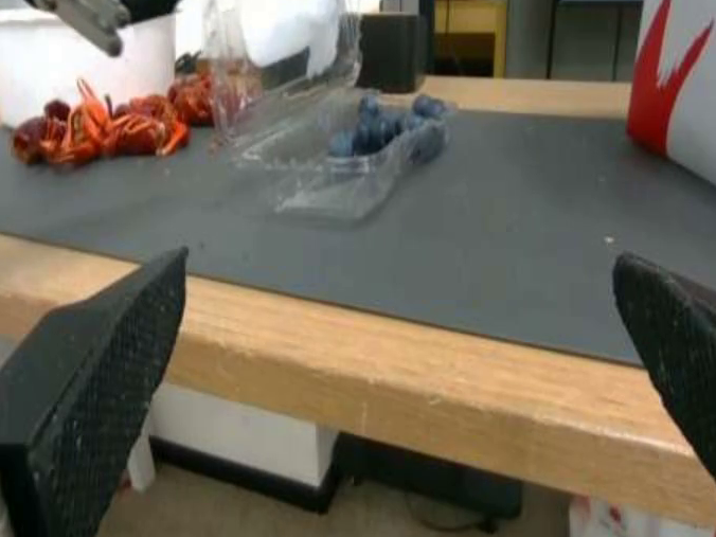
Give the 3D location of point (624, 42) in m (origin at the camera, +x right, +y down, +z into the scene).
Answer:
(1.294, -0.822, 2.444)

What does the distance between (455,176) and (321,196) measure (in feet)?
0.395

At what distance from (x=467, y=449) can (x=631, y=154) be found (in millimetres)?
327

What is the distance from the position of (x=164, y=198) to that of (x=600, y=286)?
0.935 feet

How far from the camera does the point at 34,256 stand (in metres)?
0.296

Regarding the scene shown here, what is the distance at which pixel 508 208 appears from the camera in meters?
0.334

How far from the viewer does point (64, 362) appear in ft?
0.258

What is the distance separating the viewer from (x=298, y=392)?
0.210 metres

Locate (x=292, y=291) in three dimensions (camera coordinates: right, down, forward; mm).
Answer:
(-32, 9, 252)

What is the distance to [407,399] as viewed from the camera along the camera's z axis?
0.192 meters

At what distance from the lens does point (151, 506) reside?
1.207 meters

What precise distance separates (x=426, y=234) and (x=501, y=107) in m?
0.349

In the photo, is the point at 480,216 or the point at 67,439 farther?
the point at 480,216

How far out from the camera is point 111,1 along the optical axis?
0.811 ft

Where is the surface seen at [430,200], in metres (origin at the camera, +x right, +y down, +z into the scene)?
(0.049, -0.035, 0.348)

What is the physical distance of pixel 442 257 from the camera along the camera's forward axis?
276 millimetres

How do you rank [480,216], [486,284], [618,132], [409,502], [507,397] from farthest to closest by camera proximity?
1. [409,502]
2. [618,132]
3. [480,216]
4. [486,284]
5. [507,397]

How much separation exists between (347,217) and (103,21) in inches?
6.23

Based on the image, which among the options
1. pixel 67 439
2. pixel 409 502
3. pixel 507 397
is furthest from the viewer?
pixel 409 502

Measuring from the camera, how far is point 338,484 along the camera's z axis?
4.033 ft

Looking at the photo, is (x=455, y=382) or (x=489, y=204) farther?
(x=489, y=204)

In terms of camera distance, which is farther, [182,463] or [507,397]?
[182,463]

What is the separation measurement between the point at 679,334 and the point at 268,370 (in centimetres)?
15.4
